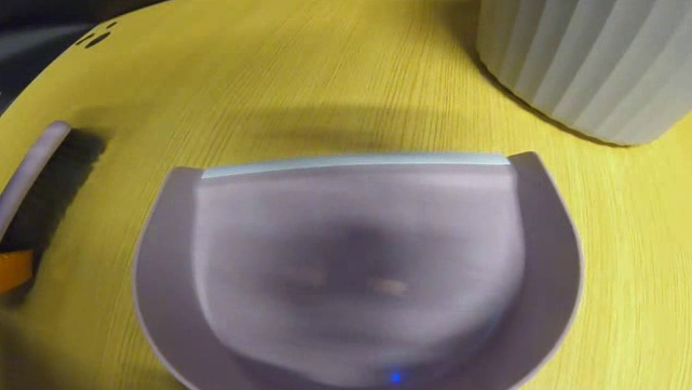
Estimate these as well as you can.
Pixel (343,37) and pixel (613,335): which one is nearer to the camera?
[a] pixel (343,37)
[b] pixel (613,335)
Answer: b
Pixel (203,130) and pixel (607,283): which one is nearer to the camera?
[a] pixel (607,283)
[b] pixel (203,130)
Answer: a
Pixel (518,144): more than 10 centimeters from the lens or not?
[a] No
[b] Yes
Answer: b
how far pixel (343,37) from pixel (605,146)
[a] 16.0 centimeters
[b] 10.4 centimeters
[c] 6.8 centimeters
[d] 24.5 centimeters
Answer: d
